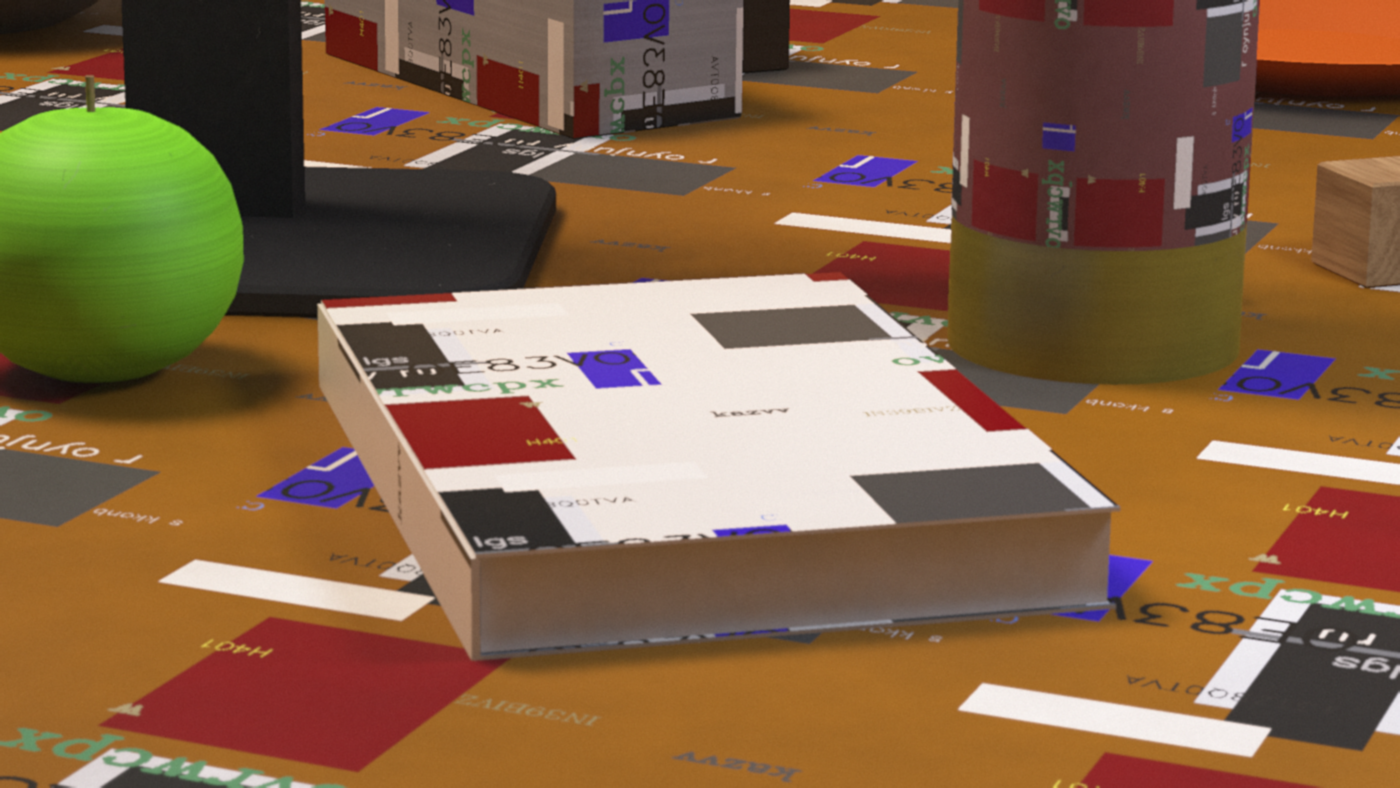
In camera coordinates, the spot at <473, 404> has a depth of 90 centimeters.
From the lens, the spot at <1263, 209> is about 123 centimeters away.
From the viewpoint of this photo, the book located at <699, 466> is 85 centimeters away.
